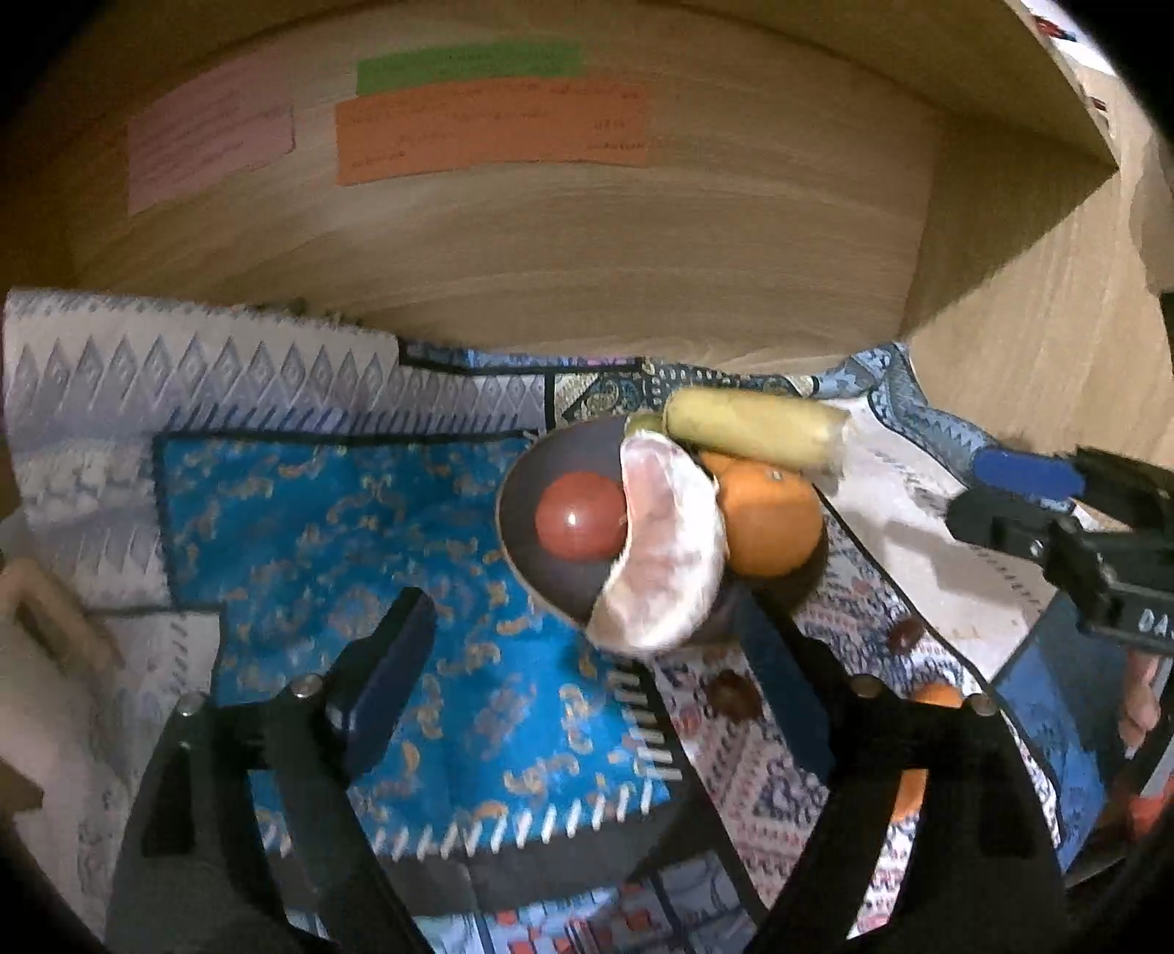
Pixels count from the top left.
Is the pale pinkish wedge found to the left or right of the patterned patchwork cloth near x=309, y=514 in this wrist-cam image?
right
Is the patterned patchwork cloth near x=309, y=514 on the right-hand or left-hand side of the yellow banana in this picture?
left
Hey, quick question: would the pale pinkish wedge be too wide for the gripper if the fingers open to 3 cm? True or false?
true
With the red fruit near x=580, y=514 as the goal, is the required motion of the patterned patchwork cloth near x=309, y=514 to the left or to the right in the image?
right
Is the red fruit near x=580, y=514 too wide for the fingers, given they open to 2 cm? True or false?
true
